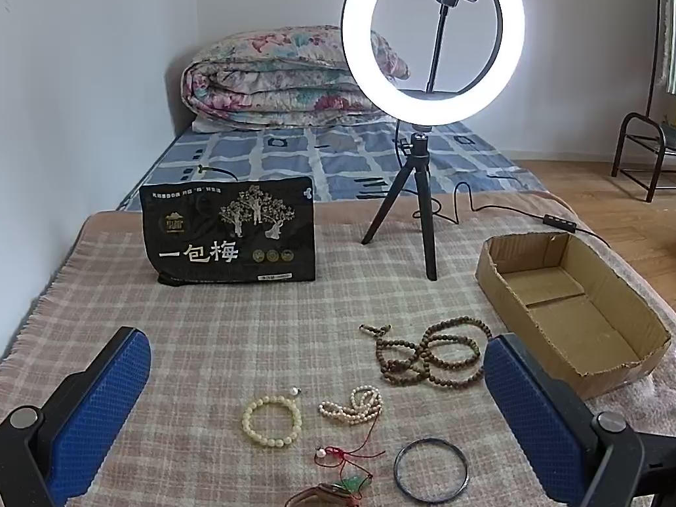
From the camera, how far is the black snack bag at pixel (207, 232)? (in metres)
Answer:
The range from the camera to the black snack bag at pixel (207, 232) is 0.532m.
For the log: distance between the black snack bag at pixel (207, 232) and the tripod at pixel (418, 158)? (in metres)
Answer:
In the real scene, the black snack bag at pixel (207, 232) and the tripod at pixel (418, 158) are separated by 0.307m, point to point.
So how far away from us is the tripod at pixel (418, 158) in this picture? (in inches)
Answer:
The camera sees the tripod at pixel (418, 158) at a depth of 21.5in.
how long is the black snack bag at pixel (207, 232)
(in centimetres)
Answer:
In the real world, the longest dimension of the black snack bag at pixel (207, 232) is about 23.3cm.
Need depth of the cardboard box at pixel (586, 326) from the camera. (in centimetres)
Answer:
The cardboard box at pixel (586, 326) has a depth from the camera of 42.6cm.
